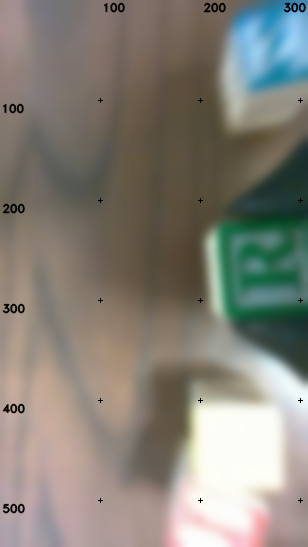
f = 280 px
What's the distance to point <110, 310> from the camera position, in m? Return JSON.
{"result_m": 0.141}
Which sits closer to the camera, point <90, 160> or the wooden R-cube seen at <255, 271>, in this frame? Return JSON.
{"result": "wooden R-cube seen at <255, 271>"}
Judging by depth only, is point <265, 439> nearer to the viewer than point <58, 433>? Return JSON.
{"result": true}
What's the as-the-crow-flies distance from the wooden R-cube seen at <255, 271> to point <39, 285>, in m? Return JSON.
{"result_m": 0.110}
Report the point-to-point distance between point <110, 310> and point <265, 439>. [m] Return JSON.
{"result_m": 0.086}
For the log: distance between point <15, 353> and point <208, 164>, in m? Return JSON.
{"result_m": 0.139}
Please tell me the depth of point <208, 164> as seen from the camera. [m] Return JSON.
{"result_m": 0.136}
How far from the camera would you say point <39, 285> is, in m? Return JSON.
{"result_m": 0.145}
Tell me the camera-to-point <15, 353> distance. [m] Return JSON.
{"result_m": 0.146}
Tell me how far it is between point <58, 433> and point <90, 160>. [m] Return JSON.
{"result_m": 0.142}
